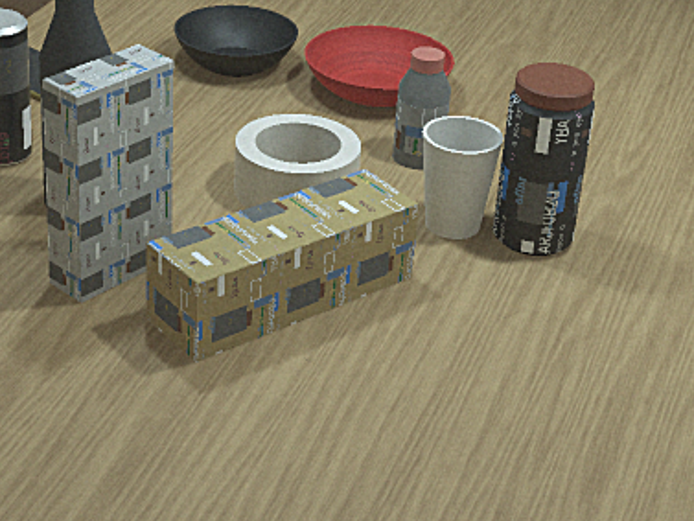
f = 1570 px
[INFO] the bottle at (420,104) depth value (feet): 4.6
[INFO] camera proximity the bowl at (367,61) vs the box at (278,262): box
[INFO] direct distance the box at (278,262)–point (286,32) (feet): 1.6
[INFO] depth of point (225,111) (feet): 5.0
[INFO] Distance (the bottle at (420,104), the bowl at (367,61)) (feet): 0.7
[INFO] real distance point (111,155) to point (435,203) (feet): 1.0
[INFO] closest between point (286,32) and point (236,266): point (236,266)
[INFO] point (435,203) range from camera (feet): 4.4
